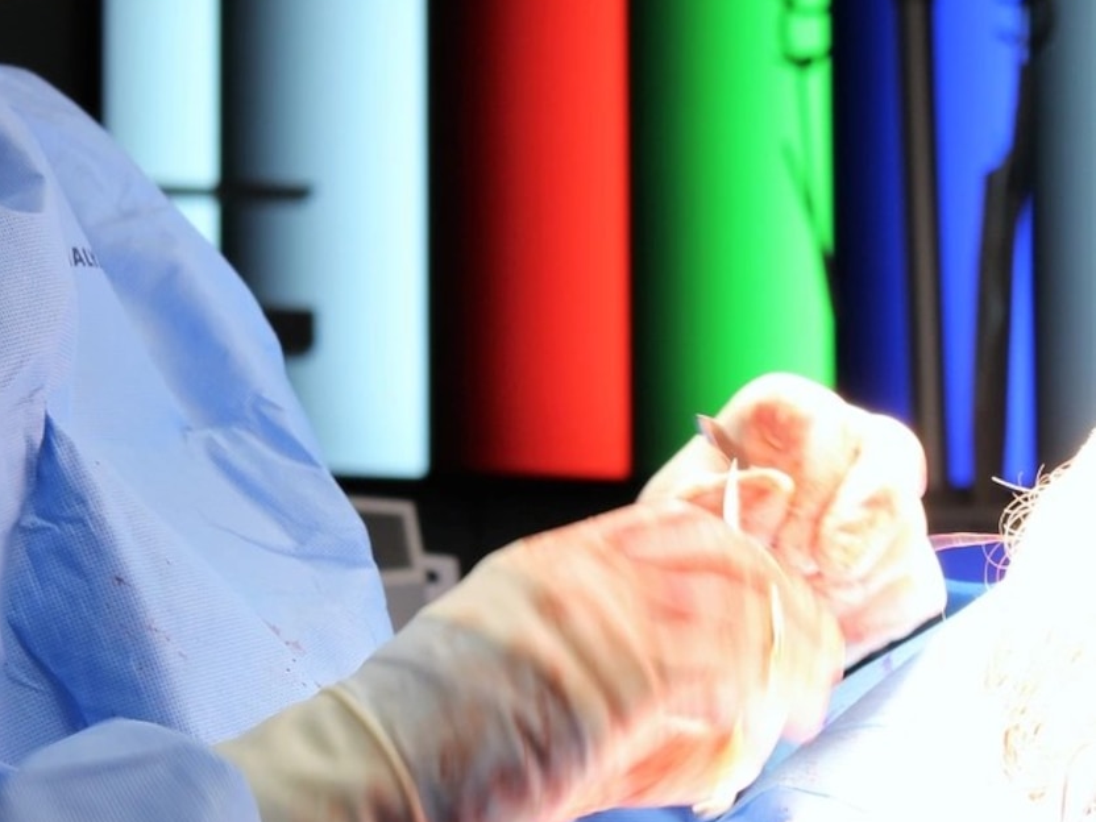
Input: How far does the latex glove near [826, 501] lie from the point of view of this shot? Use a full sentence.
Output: The latex glove near [826, 501] is at a depth of 32.2 inches.
